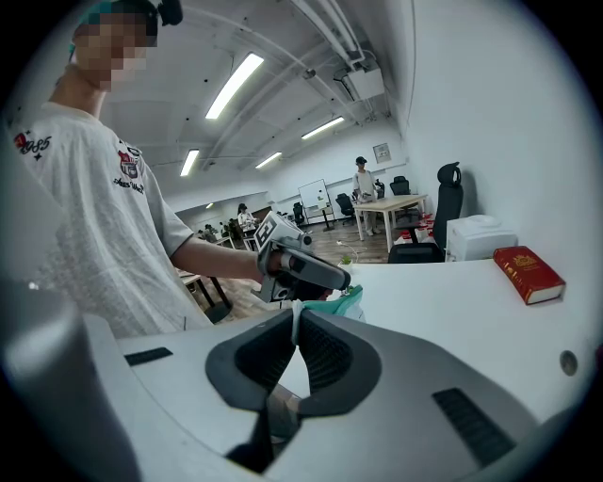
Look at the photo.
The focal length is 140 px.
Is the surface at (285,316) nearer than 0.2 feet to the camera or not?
no
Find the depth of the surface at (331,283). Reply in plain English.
0.6 feet.
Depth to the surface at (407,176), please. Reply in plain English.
Maybe 12.1 feet.
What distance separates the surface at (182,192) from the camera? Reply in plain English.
Roughly 12.2 feet.
